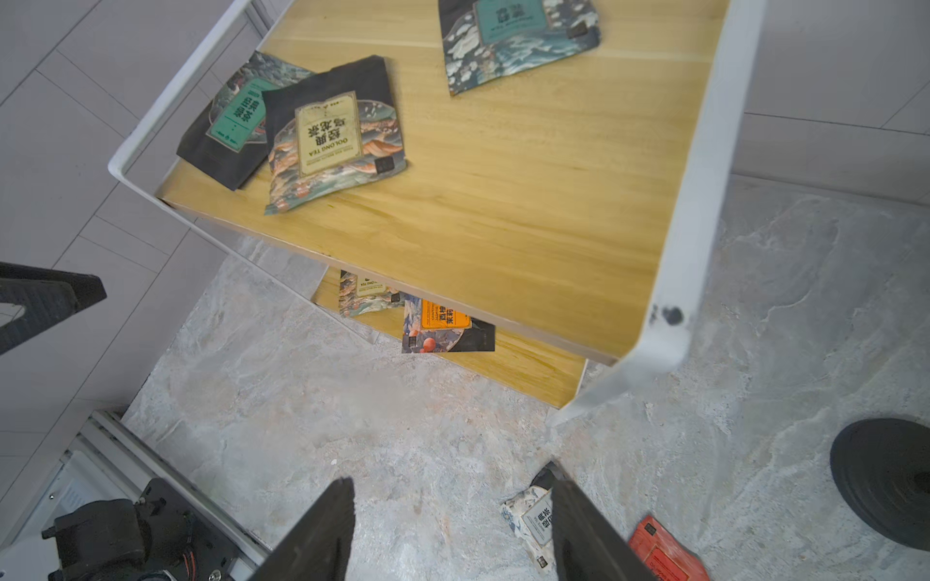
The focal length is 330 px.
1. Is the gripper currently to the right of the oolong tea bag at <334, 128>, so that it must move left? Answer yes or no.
yes
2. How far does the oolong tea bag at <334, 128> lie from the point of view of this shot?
~18.2 centimeters
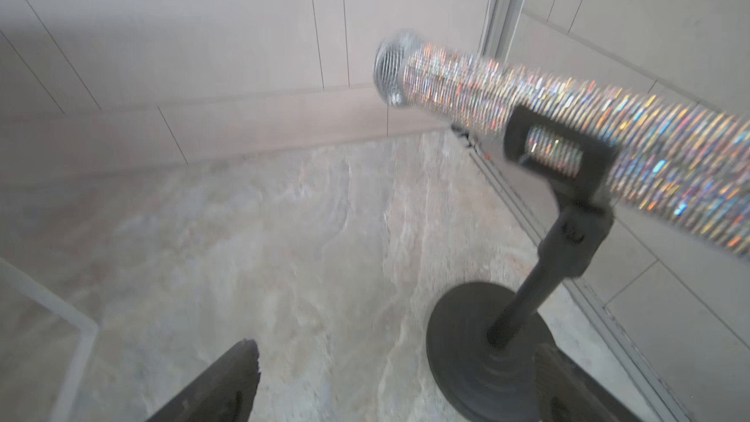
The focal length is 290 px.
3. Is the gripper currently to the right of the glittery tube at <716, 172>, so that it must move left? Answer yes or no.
no
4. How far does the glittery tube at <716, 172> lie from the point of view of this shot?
~9.3 centimeters
